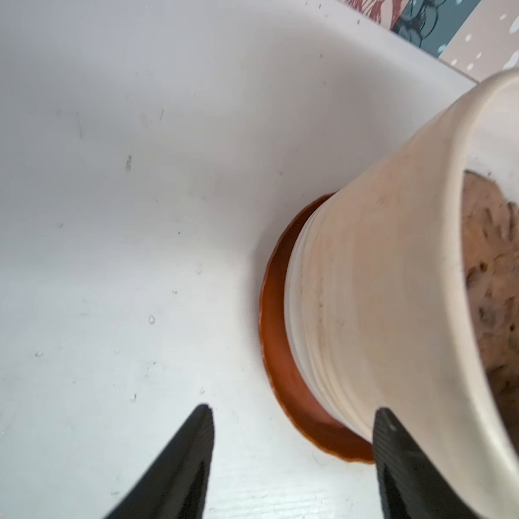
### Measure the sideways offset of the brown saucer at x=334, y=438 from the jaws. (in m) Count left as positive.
-0.031

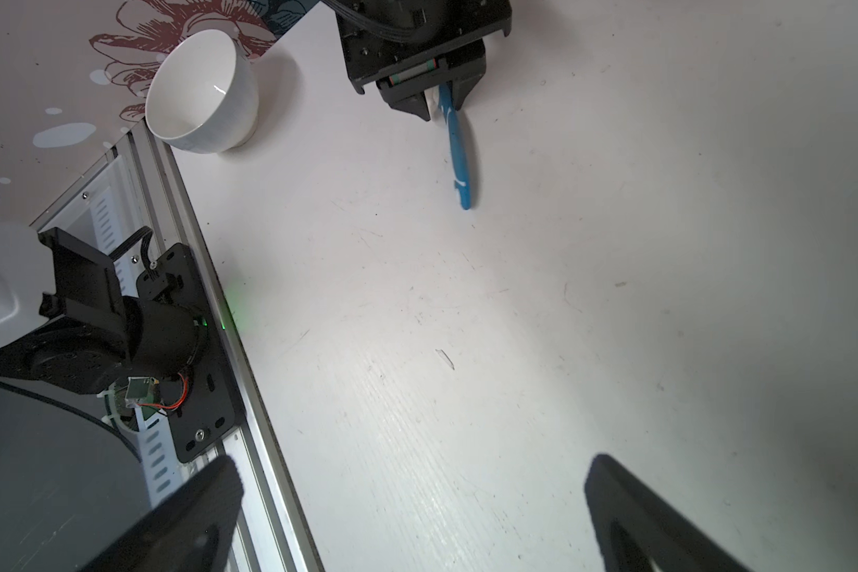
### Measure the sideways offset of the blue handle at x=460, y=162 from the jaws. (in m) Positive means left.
-0.037

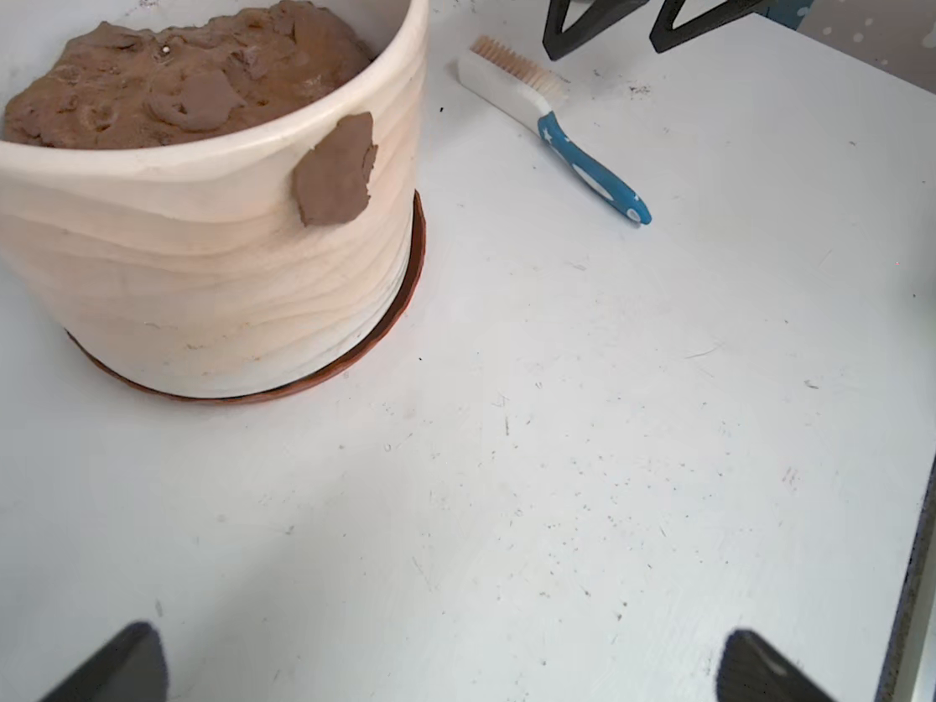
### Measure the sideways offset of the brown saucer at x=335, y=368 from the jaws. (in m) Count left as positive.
0.059

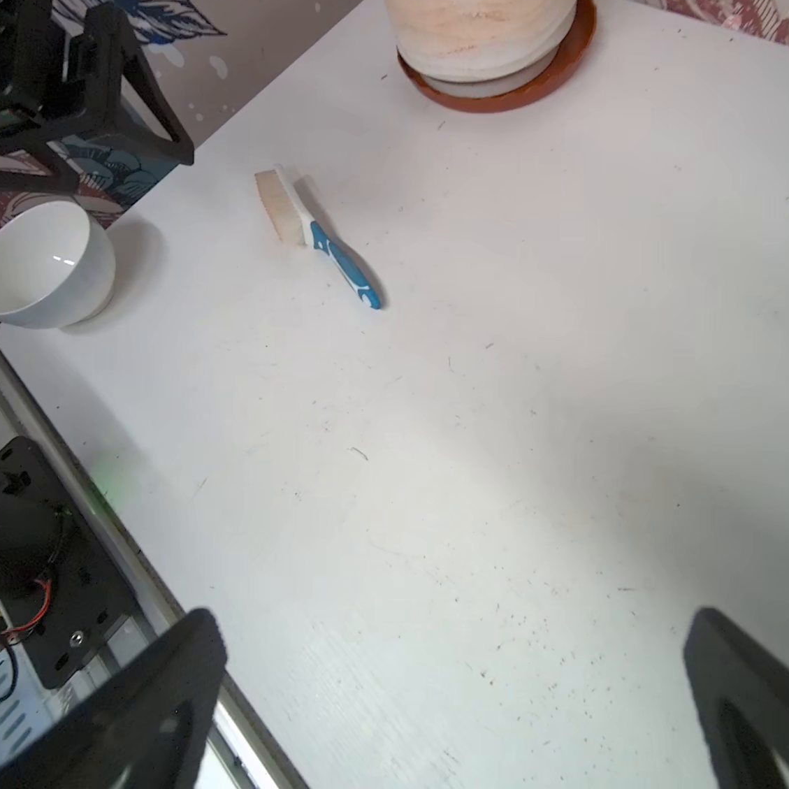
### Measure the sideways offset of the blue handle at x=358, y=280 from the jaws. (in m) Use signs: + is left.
0.084

